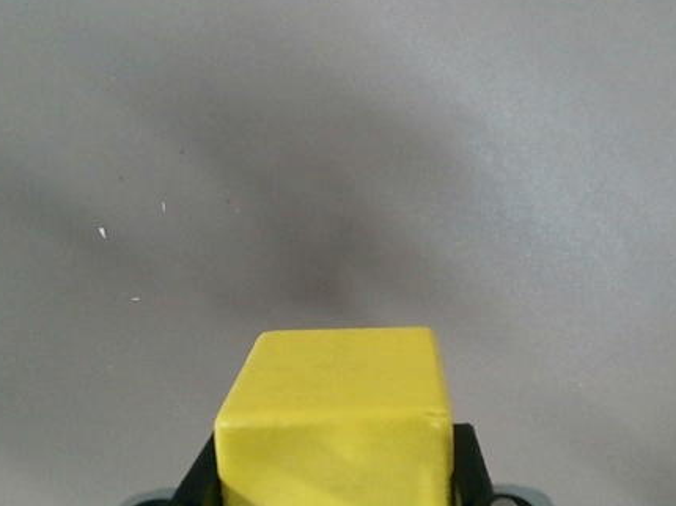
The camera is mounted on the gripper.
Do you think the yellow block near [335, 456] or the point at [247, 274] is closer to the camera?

the yellow block near [335, 456]

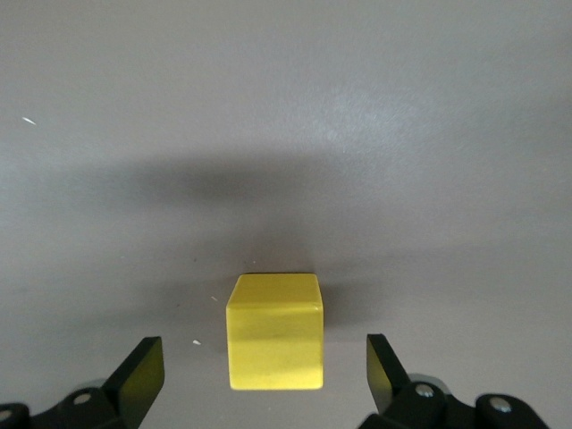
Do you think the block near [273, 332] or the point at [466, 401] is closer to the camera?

the block near [273, 332]

